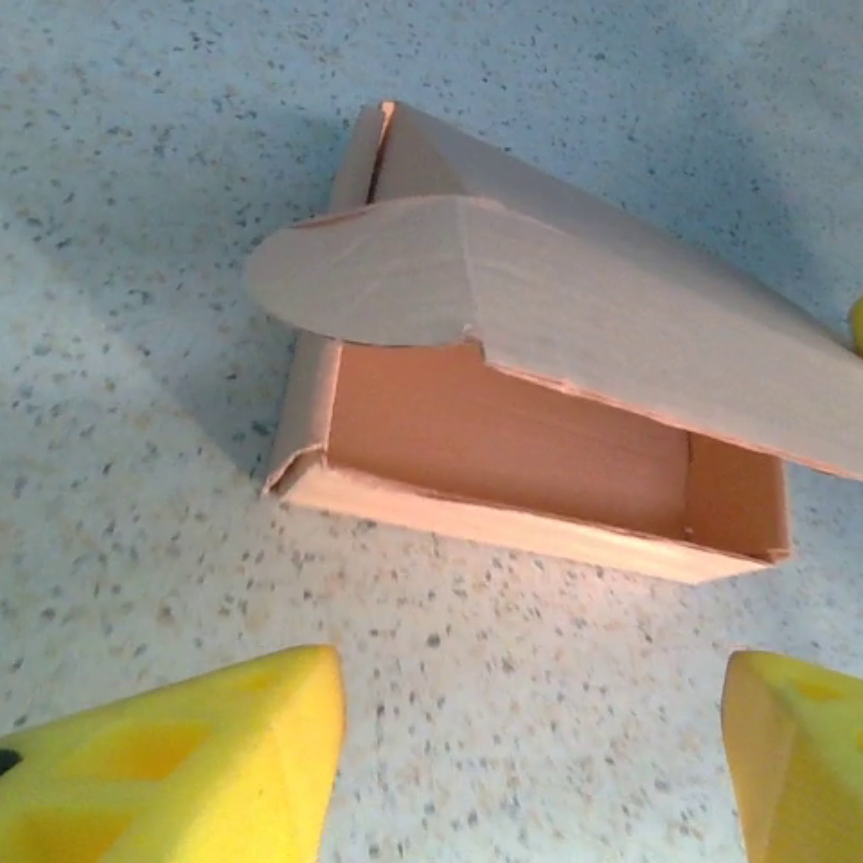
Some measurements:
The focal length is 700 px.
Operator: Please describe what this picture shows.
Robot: A partly open, empty-looking cardboard box rests on a pale speckled surface, with two yellow gripper fingers in the foreground.
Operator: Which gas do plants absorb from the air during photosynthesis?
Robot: Carbon dioxide
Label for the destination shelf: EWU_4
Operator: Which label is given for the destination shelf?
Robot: EWU_4
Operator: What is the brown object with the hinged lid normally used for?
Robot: It is normally used for storing or shipping items.
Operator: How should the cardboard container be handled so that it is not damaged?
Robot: Gently, without crushing it
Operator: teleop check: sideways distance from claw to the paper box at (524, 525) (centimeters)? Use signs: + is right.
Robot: -0.3
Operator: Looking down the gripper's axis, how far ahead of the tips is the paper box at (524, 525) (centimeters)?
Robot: 8.8
